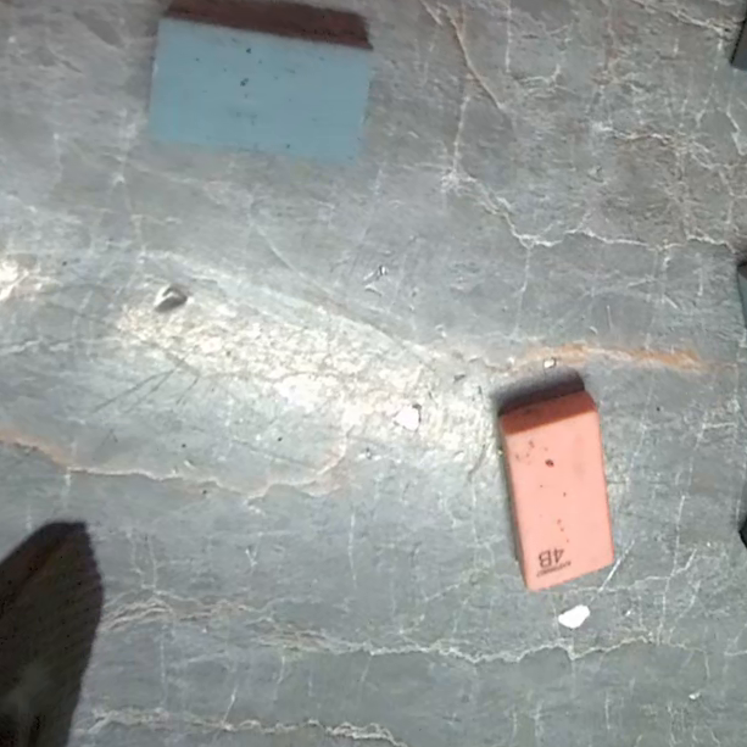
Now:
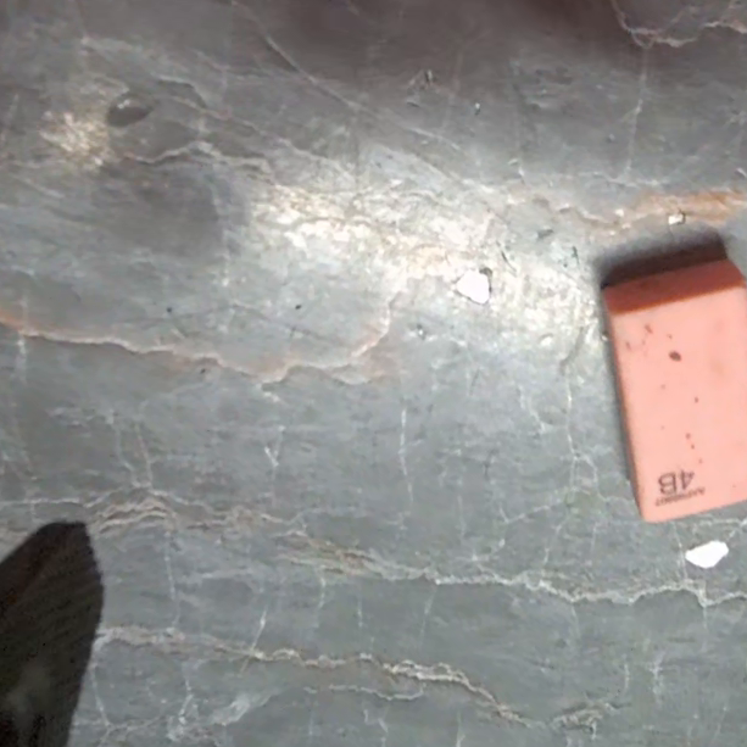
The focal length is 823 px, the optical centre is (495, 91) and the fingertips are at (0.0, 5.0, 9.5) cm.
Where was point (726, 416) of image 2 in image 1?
[586, 505]
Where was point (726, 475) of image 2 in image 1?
[586, 551]
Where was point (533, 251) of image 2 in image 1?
[450, 390]
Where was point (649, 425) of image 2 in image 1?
[531, 515]
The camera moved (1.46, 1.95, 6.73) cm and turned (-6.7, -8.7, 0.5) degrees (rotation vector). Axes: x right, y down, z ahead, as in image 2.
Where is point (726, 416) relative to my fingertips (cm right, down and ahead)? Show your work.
Match in image 1: (586, 505)
Lens distortion: small, but non-square pixels can throw off triangulation
Estimated depth ≈ 15.2 cm
Right of the camera ≈ 4.3 cm
Down from the camera ≈ 5.6 cm
Offset = (right, down, depth) - fingertips = (4.3, 5.6, 15.2) - (0.0, 5.0, 9.5) = (4.3, 0.6, 5.7) cm
Between the fingers? no
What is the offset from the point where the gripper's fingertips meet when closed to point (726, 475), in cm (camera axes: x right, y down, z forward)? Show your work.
Match in image 1: (586, 551)
Lens distortion: small, but non-square pixels can throw off triangulation
Estimated depth ≈ 15.6 cm
Right of the camera ≈ 4.4 cm
Down from the camera ≈ 6.8 cm
Offset = (right, down, depth) - fingertips = (4.4, 6.8, 15.6) - (0.0, 5.0, 9.5) = (4.4, 1.8, 6.1) cm
Between the fingers? no
